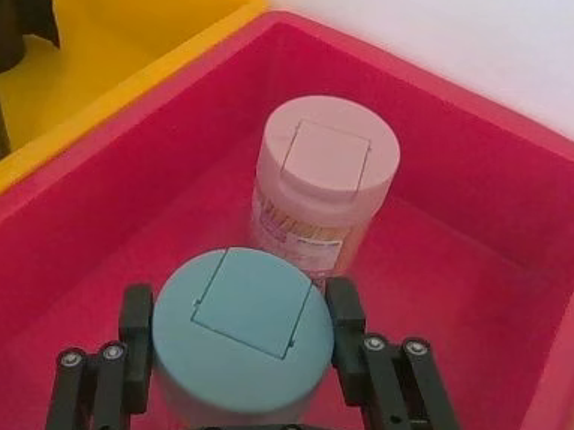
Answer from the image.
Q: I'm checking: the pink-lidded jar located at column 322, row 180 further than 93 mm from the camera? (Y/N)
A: Y.
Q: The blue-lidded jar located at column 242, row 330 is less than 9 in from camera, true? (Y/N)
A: Y.
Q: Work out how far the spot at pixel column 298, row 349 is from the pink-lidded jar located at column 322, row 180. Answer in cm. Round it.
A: ~7 cm
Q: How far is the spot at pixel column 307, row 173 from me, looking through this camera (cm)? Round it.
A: 20 cm.
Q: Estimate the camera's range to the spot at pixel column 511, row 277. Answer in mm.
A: 291 mm, roughly.
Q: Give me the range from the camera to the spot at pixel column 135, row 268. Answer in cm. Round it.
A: 26 cm, roughly.
